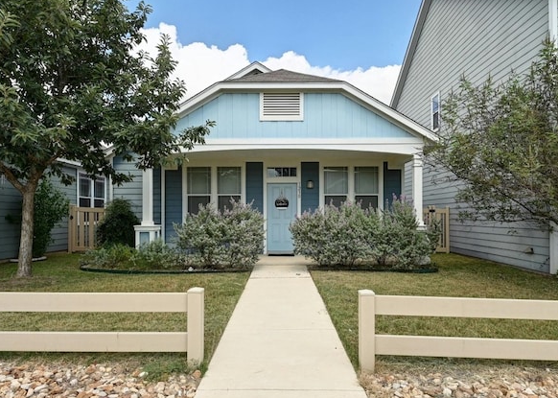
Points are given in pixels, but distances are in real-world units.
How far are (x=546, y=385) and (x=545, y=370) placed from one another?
11.8 inches

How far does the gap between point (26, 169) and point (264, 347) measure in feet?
20.4

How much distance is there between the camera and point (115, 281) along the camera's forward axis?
23.5ft

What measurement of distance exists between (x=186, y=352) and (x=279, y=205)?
7503 millimetres

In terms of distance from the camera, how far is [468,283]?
23.2 ft

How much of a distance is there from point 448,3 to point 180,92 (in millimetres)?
9663

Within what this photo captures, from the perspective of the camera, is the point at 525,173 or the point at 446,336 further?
the point at 525,173

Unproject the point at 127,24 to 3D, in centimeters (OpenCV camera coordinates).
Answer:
(-296, -340, 738)

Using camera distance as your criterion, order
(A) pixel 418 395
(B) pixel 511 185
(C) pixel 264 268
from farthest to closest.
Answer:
(C) pixel 264 268 > (B) pixel 511 185 > (A) pixel 418 395

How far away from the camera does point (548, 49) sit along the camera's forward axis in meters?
6.42

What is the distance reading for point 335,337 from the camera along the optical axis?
4230 mm

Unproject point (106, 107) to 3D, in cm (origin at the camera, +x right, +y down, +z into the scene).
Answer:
(-321, -170, 710)

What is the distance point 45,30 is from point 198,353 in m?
5.95

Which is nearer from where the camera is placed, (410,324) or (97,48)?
(410,324)

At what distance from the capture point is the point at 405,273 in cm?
810

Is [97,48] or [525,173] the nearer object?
[525,173]

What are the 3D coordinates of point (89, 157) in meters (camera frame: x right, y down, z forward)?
(-3.87, -0.85, 7.80)

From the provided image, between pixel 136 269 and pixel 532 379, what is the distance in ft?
23.6

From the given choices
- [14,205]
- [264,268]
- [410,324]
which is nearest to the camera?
[410,324]

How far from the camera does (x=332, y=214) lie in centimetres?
844

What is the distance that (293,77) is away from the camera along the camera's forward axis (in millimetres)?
10016

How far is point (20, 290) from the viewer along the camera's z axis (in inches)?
258

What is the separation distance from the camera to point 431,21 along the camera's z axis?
13601 mm
